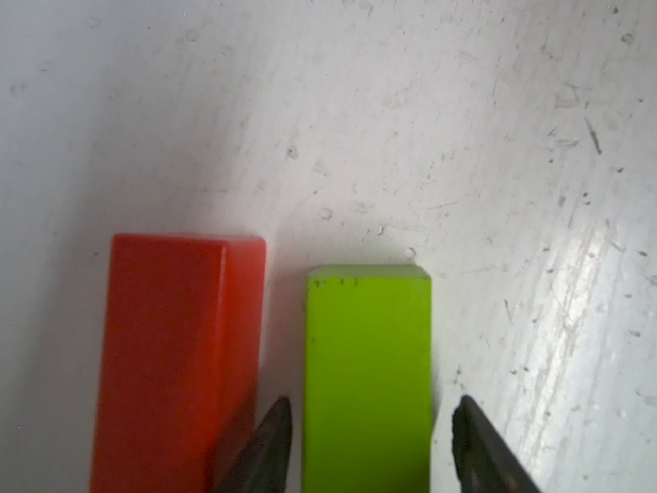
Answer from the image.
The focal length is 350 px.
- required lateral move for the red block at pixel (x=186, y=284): left
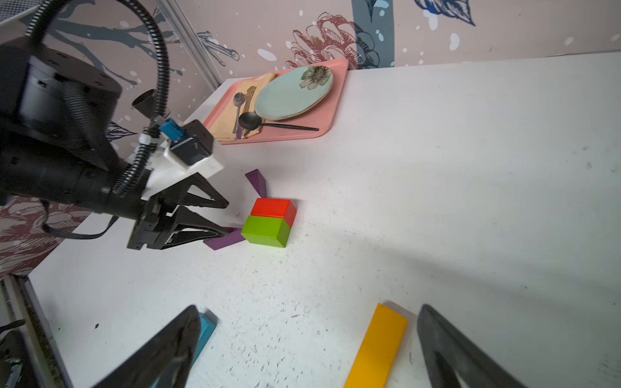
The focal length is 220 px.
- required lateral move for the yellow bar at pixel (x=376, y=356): right
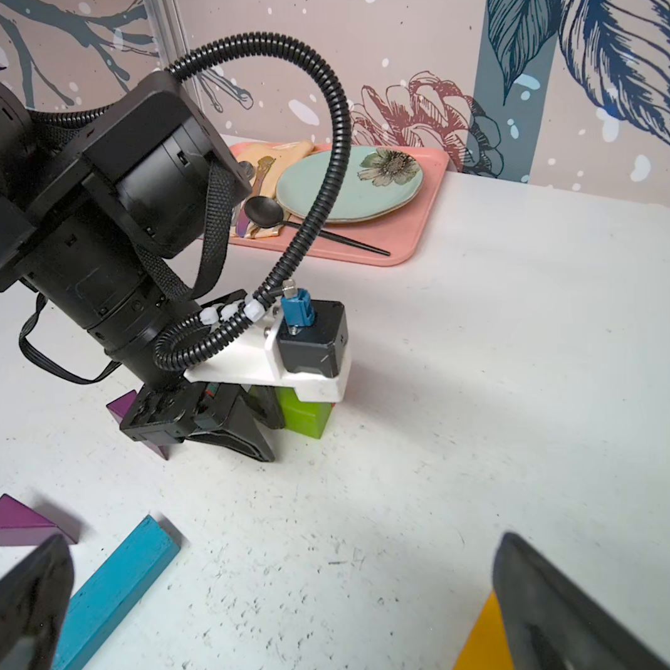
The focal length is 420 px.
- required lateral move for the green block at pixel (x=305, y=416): right
